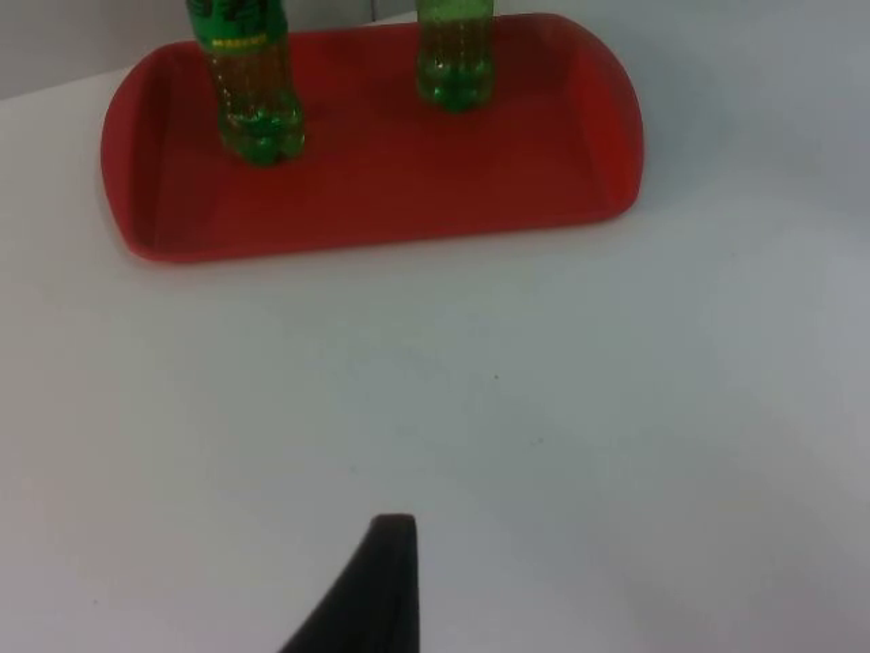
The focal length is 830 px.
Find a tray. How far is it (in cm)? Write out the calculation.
Location: (390, 169)
Edges: (102, 159), (639, 114)
Span in the image = sqrt((639 - 102)^2 + (159 - 114)^2) = 539 px
True span ≈ 37.8 cm
Depth = focal length * true span / span in the image = 830 * 37.8 / 539 = 58.2 cm
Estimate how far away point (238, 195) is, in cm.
58.7
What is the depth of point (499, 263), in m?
0.549
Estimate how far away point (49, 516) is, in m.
0.433
